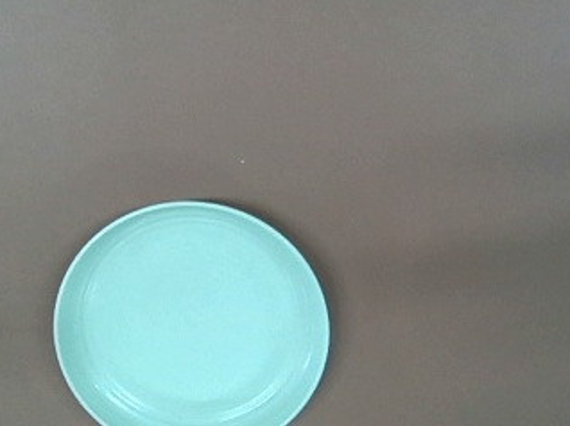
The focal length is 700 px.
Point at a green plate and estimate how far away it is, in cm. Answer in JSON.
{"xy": [194, 330], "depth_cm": 52.2}
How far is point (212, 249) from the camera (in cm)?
50.8
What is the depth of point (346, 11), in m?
0.473
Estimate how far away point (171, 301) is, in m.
0.518
